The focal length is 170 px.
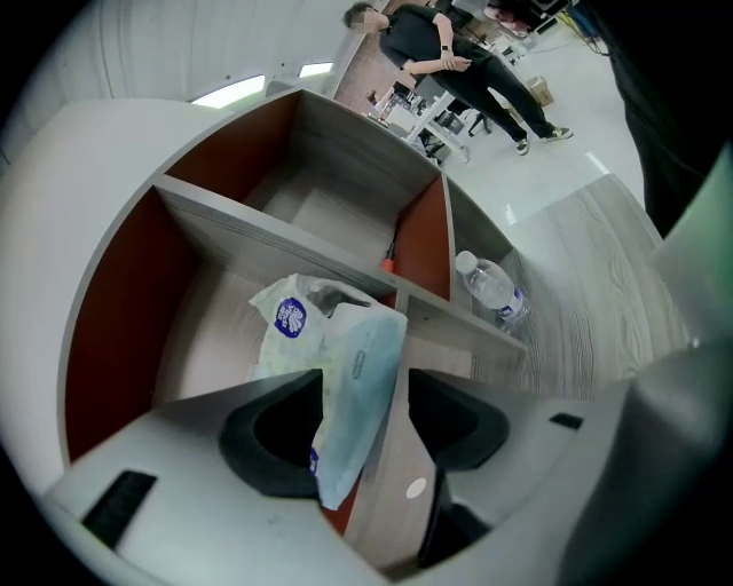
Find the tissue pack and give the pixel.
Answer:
(348,378)

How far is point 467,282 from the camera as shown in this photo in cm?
24.8

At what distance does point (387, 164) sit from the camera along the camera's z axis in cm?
26.5

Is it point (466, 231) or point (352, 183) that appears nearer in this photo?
point (352, 183)

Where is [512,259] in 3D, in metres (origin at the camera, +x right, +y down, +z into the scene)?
(0.363, -0.078, 0.354)

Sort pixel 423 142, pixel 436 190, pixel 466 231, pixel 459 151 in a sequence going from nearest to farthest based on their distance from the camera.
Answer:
1. pixel 436 190
2. pixel 466 231
3. pixel 459 151
4. pixel 423 142

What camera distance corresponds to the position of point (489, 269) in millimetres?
231

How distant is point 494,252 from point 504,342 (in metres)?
0.27

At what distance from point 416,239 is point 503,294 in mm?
170

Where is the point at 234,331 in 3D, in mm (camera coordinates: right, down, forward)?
(-155, 48, 170)

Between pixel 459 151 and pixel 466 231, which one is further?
pixel 459 151

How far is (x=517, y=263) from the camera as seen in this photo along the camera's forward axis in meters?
0.34

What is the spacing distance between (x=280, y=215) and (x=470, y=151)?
364.3cm

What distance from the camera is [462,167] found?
2349 millimetres

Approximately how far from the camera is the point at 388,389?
0.10m

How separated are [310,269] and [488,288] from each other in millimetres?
259

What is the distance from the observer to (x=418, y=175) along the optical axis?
0.898ft

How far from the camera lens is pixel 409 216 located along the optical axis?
12.16 inches
